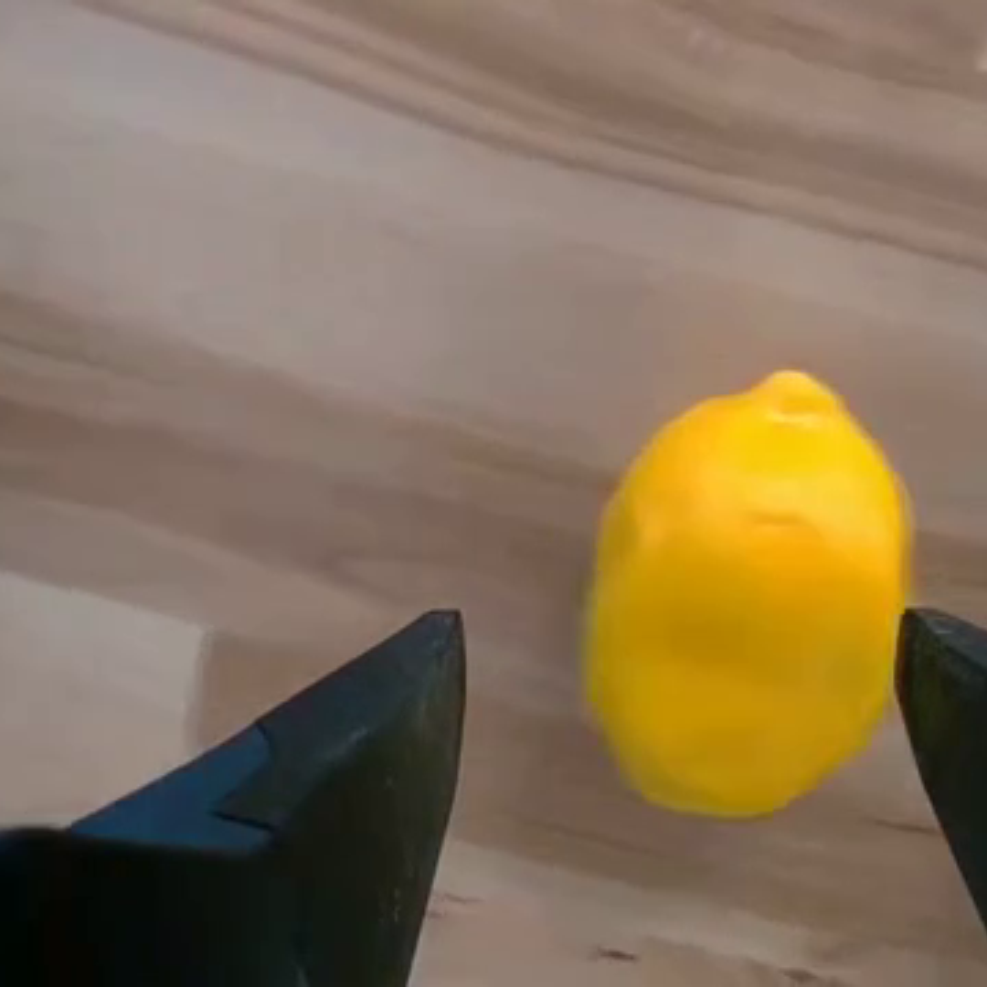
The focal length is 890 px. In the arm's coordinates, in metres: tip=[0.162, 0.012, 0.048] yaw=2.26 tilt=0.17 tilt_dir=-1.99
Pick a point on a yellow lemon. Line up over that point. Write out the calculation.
Yellow lemon: at (747, 601)
Where the gripper would land: (697, 611)
Gap right in the picture ≈ 0.006 m
Gap up in the picture ≈ 0.001 m
Picture right, in the arm's axes = (cos(yaw), sin(yaw)) = (cos(2.26), sin(2.26)) = (-0.636, 0.772)
Picture up, in the arm's axes = (-sin(yaw), cos(yaw)) = (-0.772, -0.636)
Move = gap right × picture right + gap up × picture up = 0.006 × (-0.636, 0.772) + 0.001 × (-0.772, -0.636) = (-0.005, 0.004) m
Goal = tip + move = (0.162, 0.012) + (-0.005, 0.004) = (0.157, 0.016) m
Distance to move = √((-0.005)² + 0.004²) = 0.006 m
Lined up before the move (within 0.02 m)? 0.006 < 0.02, so yes
